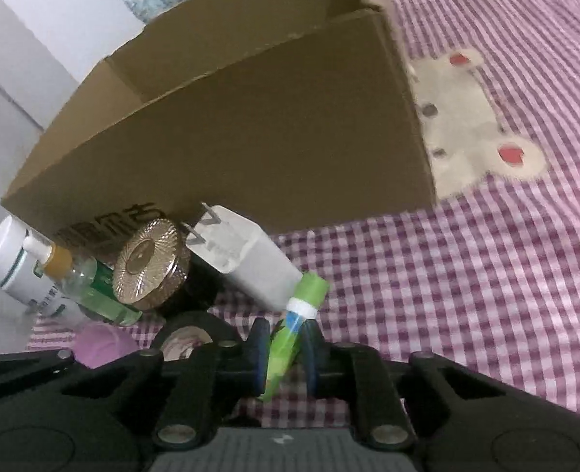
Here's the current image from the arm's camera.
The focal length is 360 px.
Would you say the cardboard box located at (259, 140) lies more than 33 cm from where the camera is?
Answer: No.
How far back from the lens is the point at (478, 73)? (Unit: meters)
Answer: 0.219 m.
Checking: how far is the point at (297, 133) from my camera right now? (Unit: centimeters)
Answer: 15.6 cm.
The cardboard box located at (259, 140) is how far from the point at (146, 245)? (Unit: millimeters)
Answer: 95 mm.
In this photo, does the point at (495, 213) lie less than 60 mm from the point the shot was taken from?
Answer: No.
